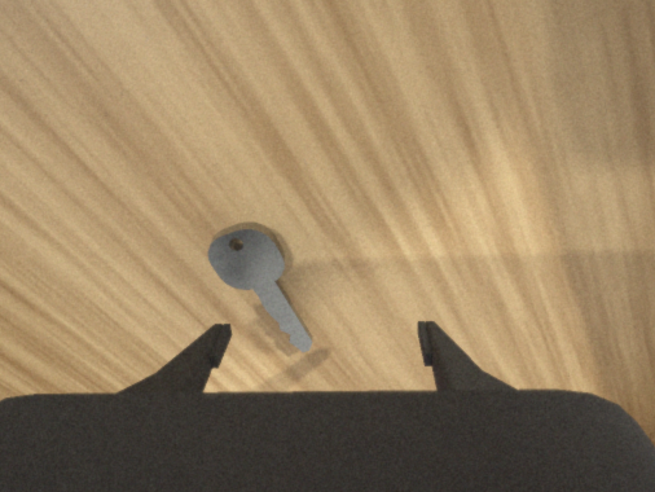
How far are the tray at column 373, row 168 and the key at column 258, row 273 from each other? Roughly 4.4 centimeters.
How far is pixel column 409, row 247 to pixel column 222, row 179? Roughly 5.5 centimeters.
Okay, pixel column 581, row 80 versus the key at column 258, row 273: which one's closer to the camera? Pixel column 581, row 80.
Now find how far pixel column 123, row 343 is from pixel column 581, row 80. Roughly 15.0 centimeters.
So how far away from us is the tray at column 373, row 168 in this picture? Roughly 11.4 centimeters.
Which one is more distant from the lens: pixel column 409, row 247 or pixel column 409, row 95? Pixel column 409, row 247.
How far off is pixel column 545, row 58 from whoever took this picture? Roughly 10.0 centimeters.
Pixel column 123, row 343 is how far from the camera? Roughly 14.8 centimeters.
